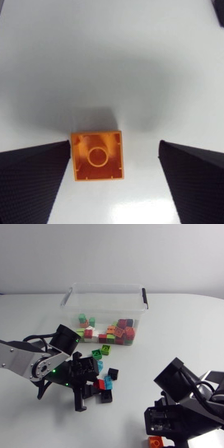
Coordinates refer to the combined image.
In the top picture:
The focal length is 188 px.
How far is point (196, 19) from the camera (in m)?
0.151
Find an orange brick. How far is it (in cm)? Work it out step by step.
Location: (97, 155)
Edge pixels: (71, 157), (121, 154)
Apparent size = sqrt((121 - 71)**2 + (157 - 154)**2) = 50 px
Real size ~ 3.2 cm
Distance from the camera = focal length * real size / apparent size = 188 * 3.2 / 50 = 12.0 cm
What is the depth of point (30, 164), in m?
0.065
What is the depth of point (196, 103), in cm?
14.2
